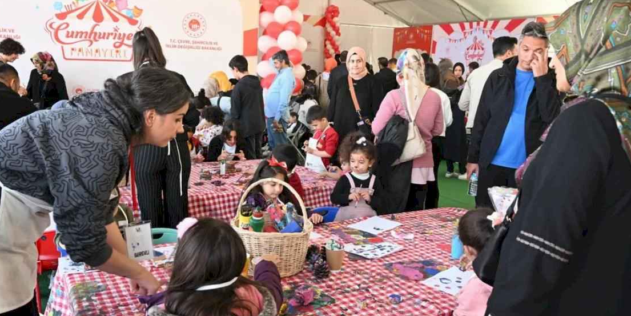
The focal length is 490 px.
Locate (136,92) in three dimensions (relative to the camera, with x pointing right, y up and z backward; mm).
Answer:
(-488, 178, -1332)

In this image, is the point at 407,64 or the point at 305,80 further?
the point at 305,80

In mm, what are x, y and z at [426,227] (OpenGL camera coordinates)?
(577, -363, -2545)

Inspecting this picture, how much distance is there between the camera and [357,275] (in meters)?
1.90

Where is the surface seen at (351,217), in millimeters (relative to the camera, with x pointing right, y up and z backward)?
(224, -370, -3041)

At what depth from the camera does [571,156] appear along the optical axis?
3.28 ft

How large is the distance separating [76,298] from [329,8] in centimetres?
1106

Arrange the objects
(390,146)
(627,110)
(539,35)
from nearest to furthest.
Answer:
1. (627,110)
2. (539,35)
3. (390,146)

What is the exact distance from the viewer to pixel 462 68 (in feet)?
25.9

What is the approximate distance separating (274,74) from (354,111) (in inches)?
139

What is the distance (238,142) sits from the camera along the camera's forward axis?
466 centimetres

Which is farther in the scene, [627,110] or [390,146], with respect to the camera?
[390,146]

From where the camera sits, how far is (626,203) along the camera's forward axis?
40.8 inches

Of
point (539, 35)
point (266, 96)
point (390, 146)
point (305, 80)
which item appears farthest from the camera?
point (305, 80)

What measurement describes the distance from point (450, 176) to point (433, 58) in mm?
5380

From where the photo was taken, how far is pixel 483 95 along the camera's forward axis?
3.14 meters

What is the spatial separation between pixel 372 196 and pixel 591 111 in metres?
2.23

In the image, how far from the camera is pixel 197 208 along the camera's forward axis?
10.6ft

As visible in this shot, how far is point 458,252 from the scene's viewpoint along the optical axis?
210cm

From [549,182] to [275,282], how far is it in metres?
0.81

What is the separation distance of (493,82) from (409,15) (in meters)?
9.89

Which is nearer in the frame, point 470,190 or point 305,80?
point 470,190

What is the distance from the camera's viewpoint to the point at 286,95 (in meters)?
5.92
